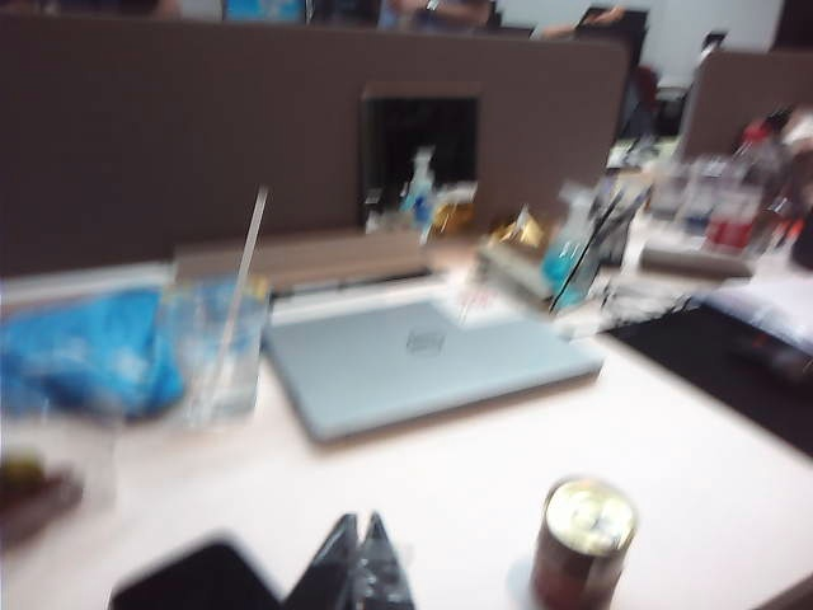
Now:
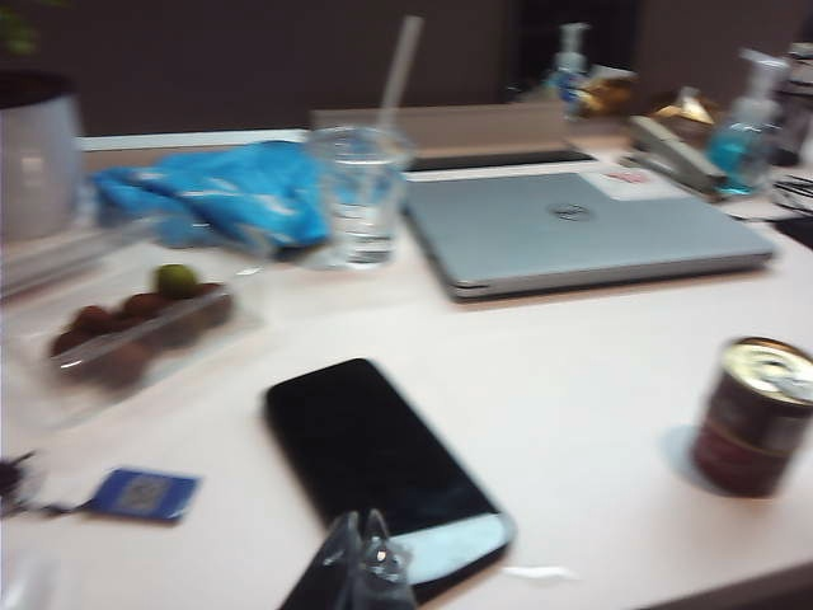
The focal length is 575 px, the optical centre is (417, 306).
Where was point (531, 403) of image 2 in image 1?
hidden
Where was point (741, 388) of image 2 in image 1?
[557, 542]
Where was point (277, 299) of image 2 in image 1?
[130, 475]
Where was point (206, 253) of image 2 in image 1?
[53, 430]
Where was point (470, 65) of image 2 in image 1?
[325, 196]
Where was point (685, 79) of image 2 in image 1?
[518, 195]
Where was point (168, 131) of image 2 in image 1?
[11, 279]
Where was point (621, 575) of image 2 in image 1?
out of view
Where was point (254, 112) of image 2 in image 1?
[107, 253]
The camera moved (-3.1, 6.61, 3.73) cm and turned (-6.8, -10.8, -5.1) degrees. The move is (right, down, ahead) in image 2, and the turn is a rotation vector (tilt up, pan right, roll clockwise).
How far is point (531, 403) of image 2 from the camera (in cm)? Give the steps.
Same point in image 1: hidden, so can't triangulate
Estimated depth ≈ 38.4 cm
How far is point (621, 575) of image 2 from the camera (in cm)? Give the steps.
Same point in image 1: out of view, so can't triangulate
Estimated depth ≈ 28.3 cm
